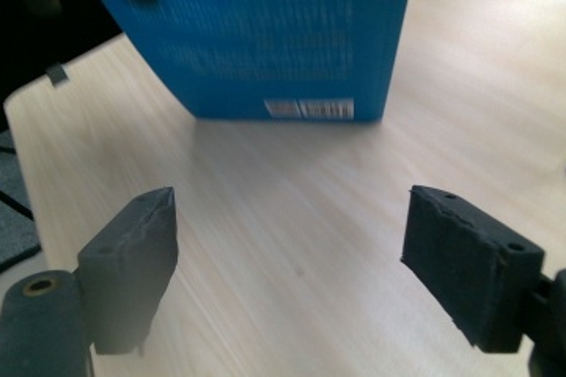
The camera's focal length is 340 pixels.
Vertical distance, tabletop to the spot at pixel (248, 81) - 0.054 meters
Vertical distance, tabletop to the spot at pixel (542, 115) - 0.000 meters
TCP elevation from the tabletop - 0.123 meters
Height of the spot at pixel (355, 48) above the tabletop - 0.084 meters
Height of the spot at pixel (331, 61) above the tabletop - 0.074 meters
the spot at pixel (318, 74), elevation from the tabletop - 0.062 meters
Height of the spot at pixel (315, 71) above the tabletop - 0.064 meters
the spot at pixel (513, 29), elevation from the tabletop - 0.000 meters
